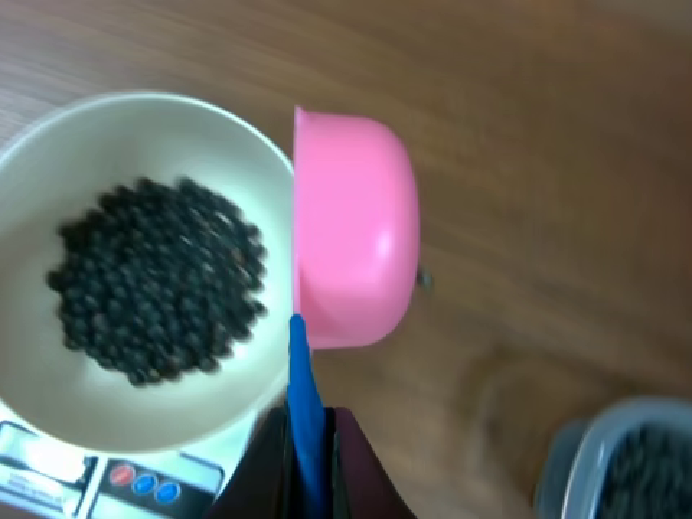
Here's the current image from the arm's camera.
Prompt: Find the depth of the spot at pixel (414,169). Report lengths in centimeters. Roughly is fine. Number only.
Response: 34

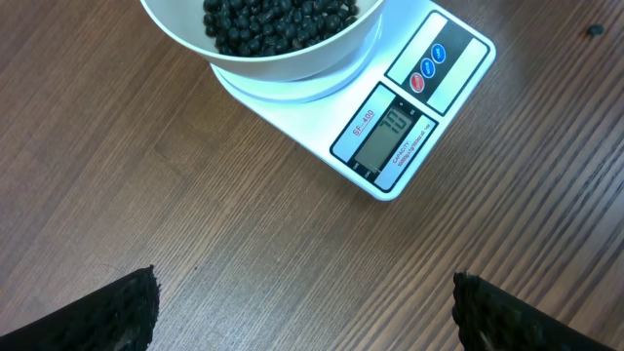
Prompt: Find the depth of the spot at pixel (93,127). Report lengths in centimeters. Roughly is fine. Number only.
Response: 29

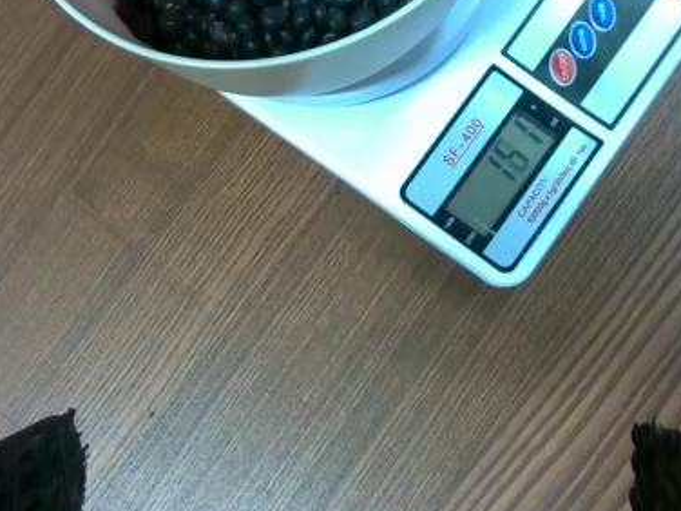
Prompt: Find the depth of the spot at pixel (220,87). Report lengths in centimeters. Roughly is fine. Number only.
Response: 19

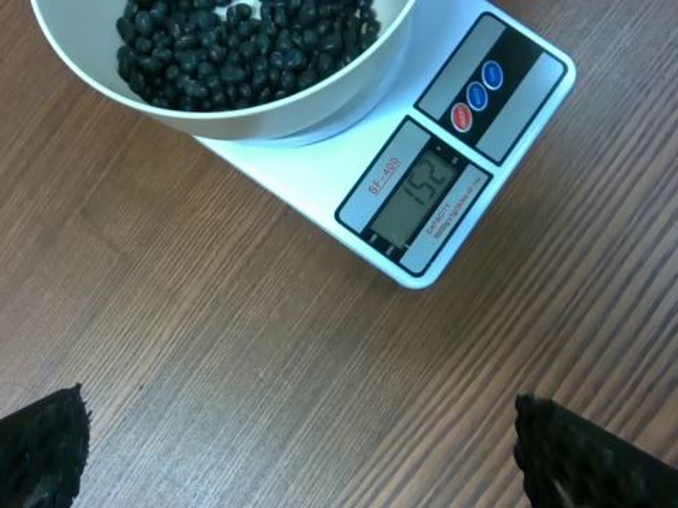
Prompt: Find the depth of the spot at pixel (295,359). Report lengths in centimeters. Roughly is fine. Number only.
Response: 25

